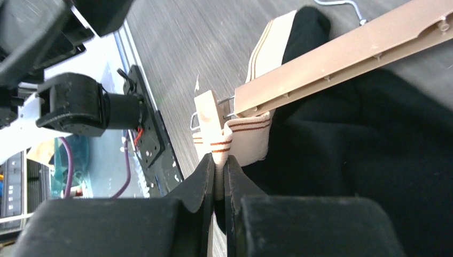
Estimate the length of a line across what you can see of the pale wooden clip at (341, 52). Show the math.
True span ≈ 2.5 cm
Edge pixels: (336, 39), (351, 77)
Span in pixels = √((351 - 336)² + (77 - 39)²) = 41 px
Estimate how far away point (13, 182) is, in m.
2.747
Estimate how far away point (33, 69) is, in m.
0.152
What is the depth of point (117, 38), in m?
0.544
